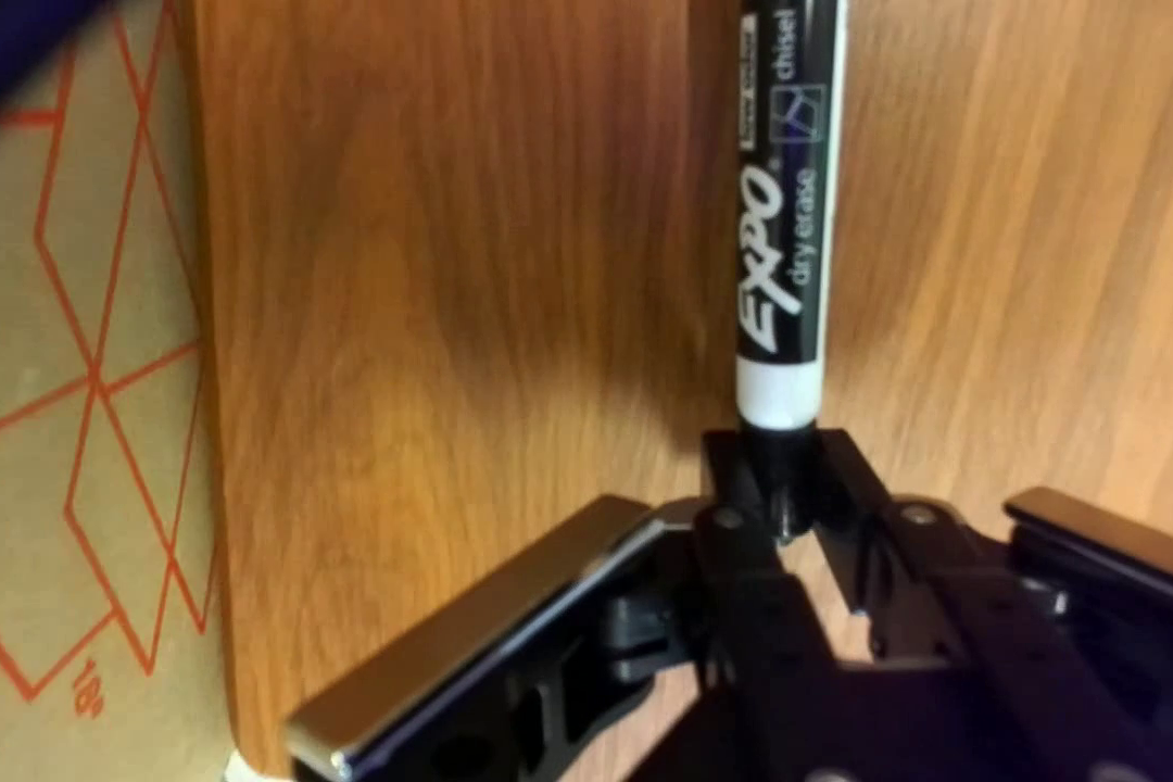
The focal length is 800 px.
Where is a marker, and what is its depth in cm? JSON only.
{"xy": [785, 286], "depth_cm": 14.3}
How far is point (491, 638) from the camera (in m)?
0.10
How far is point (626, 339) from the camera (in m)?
0.17
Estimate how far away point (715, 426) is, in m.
0.18
